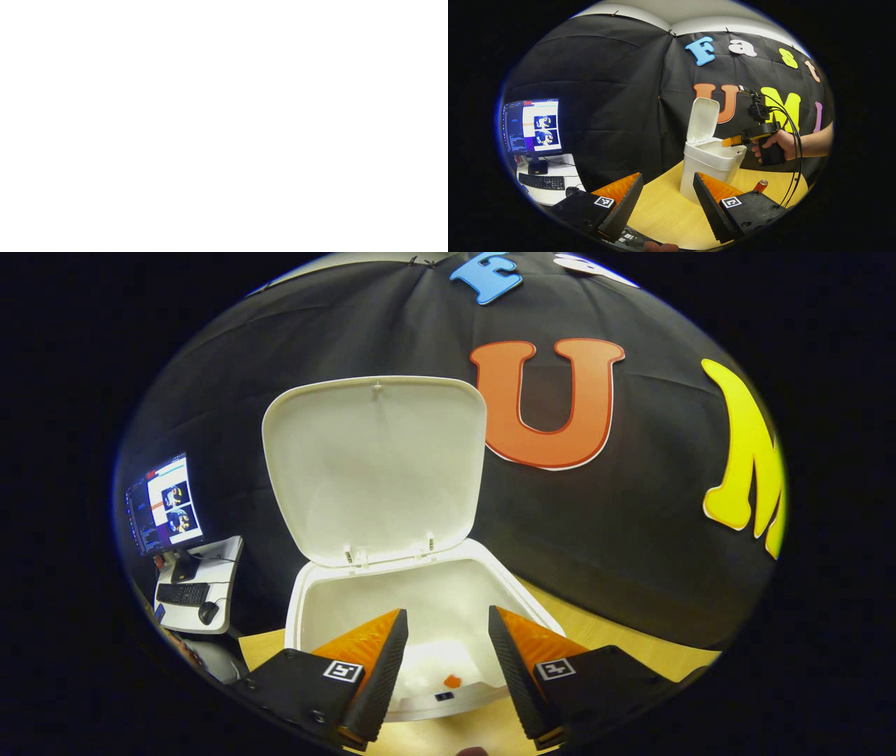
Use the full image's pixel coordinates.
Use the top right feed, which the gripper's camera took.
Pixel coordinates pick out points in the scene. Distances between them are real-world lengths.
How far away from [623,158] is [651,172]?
305mm

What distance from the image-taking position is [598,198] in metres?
0.06

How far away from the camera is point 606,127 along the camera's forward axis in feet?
2.05

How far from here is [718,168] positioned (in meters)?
0.27

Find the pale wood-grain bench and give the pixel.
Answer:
(665, 213)

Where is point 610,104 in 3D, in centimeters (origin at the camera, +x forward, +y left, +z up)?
(60.8, 38.1, 16.7)

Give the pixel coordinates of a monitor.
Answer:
(532, 126)

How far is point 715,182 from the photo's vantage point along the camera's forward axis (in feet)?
0.36

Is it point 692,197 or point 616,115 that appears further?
point 616,115

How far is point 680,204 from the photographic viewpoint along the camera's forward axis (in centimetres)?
35.8

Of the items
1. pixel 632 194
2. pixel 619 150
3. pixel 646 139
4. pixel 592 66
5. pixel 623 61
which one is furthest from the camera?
pixel 646 139

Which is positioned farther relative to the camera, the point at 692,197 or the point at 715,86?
the point at 715,86

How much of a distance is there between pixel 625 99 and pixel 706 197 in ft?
2.37

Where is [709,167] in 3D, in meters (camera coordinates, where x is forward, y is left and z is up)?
(0.291, -0.109, -0.128)

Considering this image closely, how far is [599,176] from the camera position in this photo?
2.101ft

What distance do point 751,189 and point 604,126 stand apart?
96.5 cm

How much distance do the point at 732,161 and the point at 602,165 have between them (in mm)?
795

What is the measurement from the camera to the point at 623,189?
94mm

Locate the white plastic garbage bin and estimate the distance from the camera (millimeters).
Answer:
(705,164), 304 millimeters

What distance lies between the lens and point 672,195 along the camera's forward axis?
0.41 m

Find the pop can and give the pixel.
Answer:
(760, 185)
